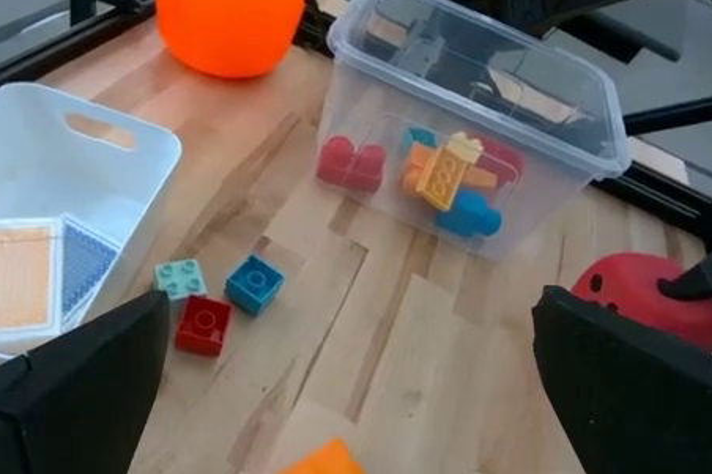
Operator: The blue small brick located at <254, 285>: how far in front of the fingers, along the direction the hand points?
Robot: 23.8cm.
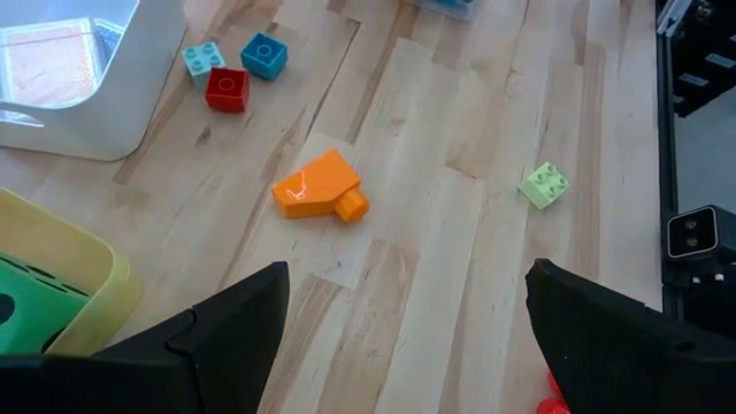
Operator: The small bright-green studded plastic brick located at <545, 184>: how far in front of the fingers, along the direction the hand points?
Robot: 23.9cm.
